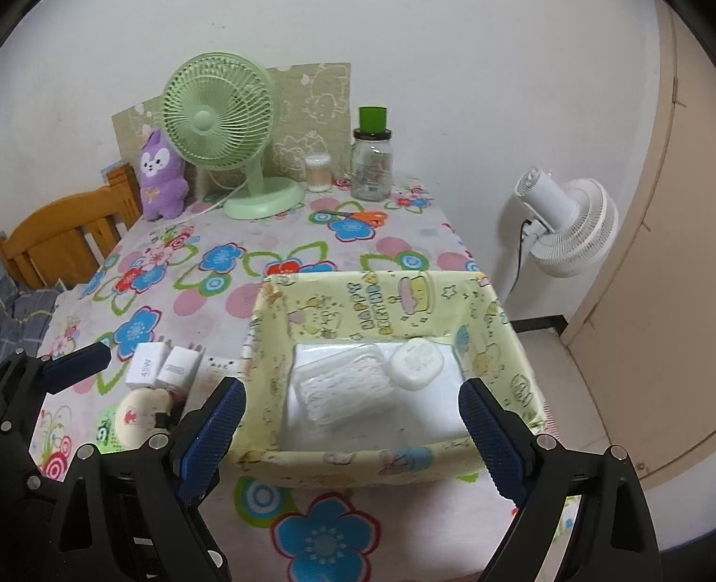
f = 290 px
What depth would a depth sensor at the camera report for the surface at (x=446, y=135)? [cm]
60.4cm

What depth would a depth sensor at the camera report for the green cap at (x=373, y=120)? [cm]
45.6cm

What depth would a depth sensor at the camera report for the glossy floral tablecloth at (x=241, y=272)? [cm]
39.9cm

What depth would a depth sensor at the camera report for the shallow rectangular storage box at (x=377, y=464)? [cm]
13.0cm

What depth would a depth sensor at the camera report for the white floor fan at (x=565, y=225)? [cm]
56.0cm

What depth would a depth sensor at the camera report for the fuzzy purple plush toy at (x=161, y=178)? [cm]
49.1cm

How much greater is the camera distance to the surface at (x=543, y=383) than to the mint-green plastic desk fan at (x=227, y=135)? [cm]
65.5cm

